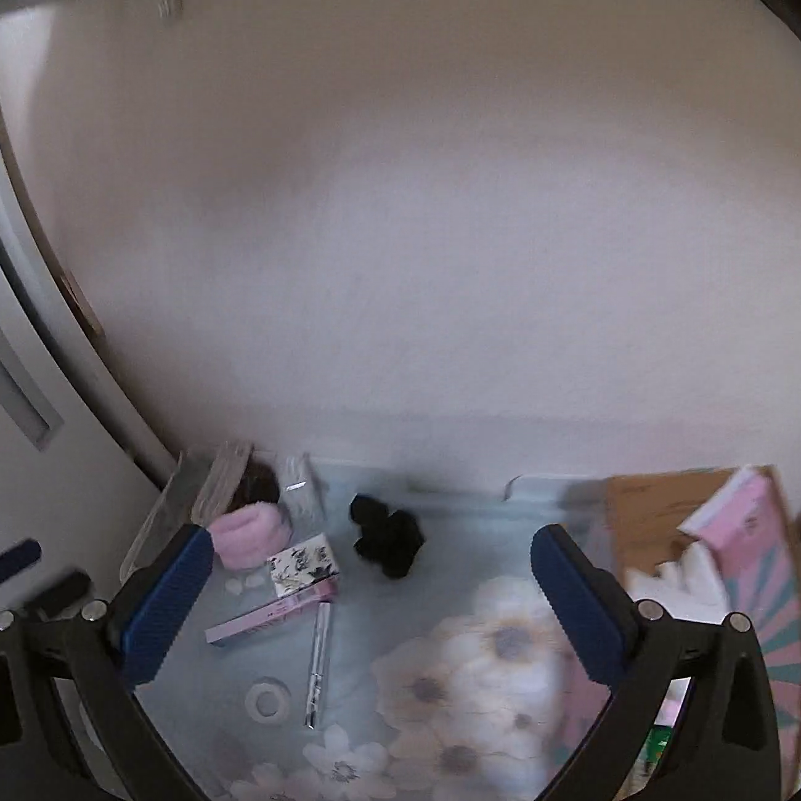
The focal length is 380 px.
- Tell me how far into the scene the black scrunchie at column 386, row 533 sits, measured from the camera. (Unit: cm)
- 32.8cm
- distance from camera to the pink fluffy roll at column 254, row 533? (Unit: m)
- 0.348m
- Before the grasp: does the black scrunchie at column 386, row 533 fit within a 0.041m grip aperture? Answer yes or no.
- no
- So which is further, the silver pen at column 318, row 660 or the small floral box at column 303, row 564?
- the small floral box
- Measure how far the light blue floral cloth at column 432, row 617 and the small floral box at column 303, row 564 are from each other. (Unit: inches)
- 5.1in
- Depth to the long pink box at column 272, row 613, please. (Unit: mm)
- 305mm
